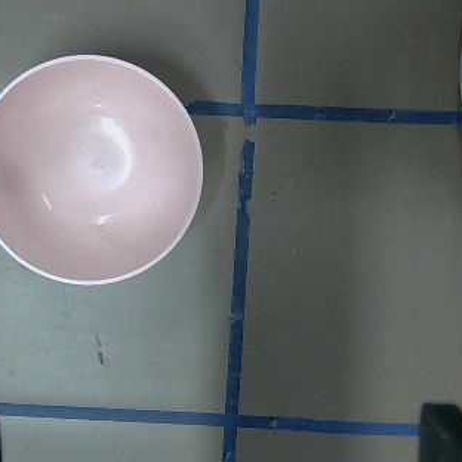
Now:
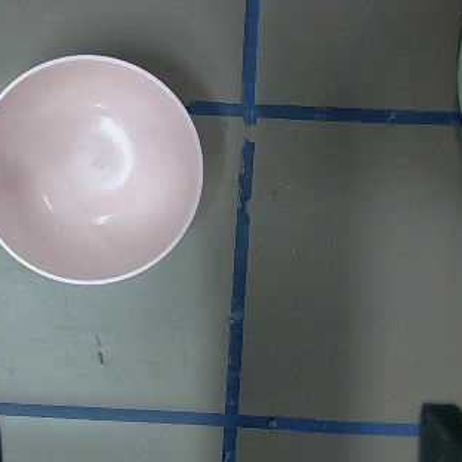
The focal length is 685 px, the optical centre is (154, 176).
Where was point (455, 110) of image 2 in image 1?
[457, 109]
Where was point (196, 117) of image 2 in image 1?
[195, 117]
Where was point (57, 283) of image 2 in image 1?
[56, 283]
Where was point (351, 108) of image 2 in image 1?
[352, 108]
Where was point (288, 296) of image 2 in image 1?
[288, 296]
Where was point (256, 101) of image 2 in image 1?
[256, 101]
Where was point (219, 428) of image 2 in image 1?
[219, 428]
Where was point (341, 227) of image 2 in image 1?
[341, 226]
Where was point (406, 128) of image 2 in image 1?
[407, 127]
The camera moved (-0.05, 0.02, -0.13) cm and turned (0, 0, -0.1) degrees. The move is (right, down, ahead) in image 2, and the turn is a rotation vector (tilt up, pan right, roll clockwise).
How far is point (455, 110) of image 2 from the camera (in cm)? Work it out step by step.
In image 1: (457, 109)
Lens distortion: small
Corrected for the turn = (457, 109) rotated by (0, 0, 0.1) degrees = (457, 110)
Disparity in x = 457 - 455 = 2 px, too small to triangulate
Estimated depth ≈ 50.2 cm
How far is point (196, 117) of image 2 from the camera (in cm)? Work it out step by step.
In image 1: (195, 117)
Lens distortion: small
Corrected for the turn = (195, 117) rotated by (0, 0, 0.1) degrees = (195, 117)
Disparity in x = 195 - 196 = -1 px, too small to triangulate
Estimated depth ≈ 50.6 cm
